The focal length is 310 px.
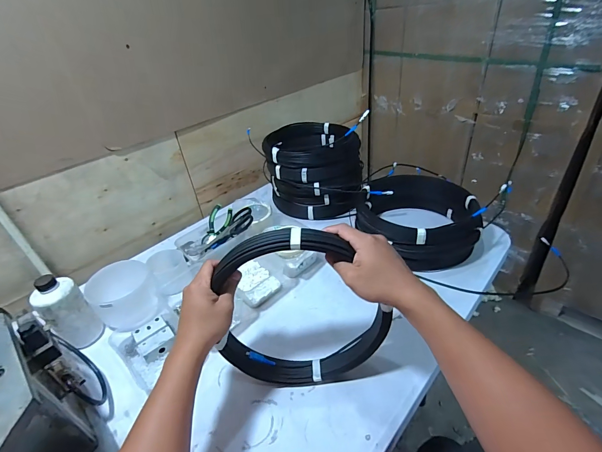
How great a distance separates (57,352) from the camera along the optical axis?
0.472 m

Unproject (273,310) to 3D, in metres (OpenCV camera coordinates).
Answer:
(-0.058, 0.182, 0.668)

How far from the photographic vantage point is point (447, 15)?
43.88 inches

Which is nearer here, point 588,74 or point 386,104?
point 588,74

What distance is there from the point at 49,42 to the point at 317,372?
0.888 m

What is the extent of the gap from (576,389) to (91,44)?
1.821 meters

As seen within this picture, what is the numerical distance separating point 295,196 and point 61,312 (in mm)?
582

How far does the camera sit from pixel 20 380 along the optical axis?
33.8 cm

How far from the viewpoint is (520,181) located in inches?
47.70

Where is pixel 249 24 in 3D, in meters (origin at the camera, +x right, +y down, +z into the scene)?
(-0.165, -0.647, 1.004)

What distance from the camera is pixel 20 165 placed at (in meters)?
0.688

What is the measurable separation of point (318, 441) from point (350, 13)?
4.733ft

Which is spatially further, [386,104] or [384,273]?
[386,104]

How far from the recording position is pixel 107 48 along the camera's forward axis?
75.2cm

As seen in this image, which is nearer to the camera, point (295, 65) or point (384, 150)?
point (295, 65)

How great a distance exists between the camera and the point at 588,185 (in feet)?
3.435

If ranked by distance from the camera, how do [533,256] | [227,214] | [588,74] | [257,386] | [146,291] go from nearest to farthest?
[257,386] → [146,291] → [227,214] → [588,74] → [533,256]

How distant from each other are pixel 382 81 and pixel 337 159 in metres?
0.811

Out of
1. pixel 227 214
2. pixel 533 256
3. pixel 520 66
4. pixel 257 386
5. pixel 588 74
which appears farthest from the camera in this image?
pixel 533 256

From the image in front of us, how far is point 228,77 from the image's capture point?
1.011 m

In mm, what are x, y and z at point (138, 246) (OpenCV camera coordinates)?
(-507, 65, 975)

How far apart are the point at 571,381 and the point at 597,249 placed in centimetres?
48.3

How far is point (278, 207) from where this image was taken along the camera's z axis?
95.6 centimetres
